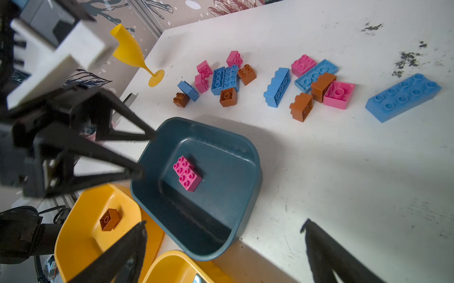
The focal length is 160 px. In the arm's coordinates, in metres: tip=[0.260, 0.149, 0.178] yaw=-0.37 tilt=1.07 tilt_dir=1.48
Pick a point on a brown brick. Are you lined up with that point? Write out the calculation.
Brown brick: pixel (320, 85)
Where the gripper would land if lowered straight down: (278, 235)
Gap right in the picture ≈ 0.105 m
Gap up in the picture ≈ 0.191 m
Picture right, in the arm's axes = (cos(yaw), sin(yaw)) = (cos(-0.37), sin(-0.37)) = (0.932, -0.362)
Picture up, in the arm's axes = (-sin(yaw), cos(yaw)) = (0.362, 0.932)
Move = gap right * picture right + gap up * picture up = 0.105 * (0.932, -0.362) + 0.191 * (0.362, 0.932) = (0.167, 0.140) m
Goal = tip + move = (0.260, 0.149) + (0.167, 0.140) = (0.427, 0.289) m
Length of the move = sqrt(0.167^2 + 0.140^2) = 0.218 m
Lined up (within 0.02 m)? 0.218 >= 0.02, so no
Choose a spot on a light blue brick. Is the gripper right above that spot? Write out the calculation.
Light blue brick: pixel (275, 92)
Where the gripper would land if lowered straight down: (278, 235)
Gap right in the picture ≈ 0.037 m
Gap up in the picture ≈ 0.207 m
Picture right, in the arm's axes = (cos(yaw), sin(yaw)) = (cos(-0.37), sin(-0.37)) = (0.932, -0.362)
Picture up, in the arm's axes = (-sin(yaw), cos(yaw)) = (0.362, 0.932)
Move = gap right * picture right + gap up * picture up = 0.037 * (0.932, -0.362) + 0.207 * (0.362, 0.932) = (0.109, 0.180) m
Goal = tip + move = (0.260, 0.149) + (0.109, 0.180) = (0.369, 0.329) m
Length of the move = sqrt(0.109^2 + 0.180^2) = 0.210 m
Lined up (within 0.02 m)? 0.210 >= 0.02, so no
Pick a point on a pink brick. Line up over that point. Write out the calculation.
Pink brick: pixel (339, 92)
Where the gripper would land if lowered straight down: (278, 235)
Gap right in the picture ≈ 0.129 m
Gap up in the picture ≈ 0.181 m
Picture right, in the arm's axes = (cos(yaw), sin(yaw)) = (cos(-0.37), sin(-0.37)) = (0.932, -0.362)
Picture up, in the arm's axes = (-sin(yaw), cos(yaw)) = (0.362, 0.932)
Move = gap right * picture right + gap up * picture up = 0.129 * (0.932, -0.362) + 0.181 * (0.362, 0.932) = (0.186, 0.122) m
Goal = tip + move = (0.260, 0.149) + (0.186, 0.122) = (0.446, 0.271) m
Length of the move = sqrt(0.186^2 + 0.122^2) = 0.222 m
Lined up to begin with (within 0.02 m)? 0.222 >= 0.02, so no
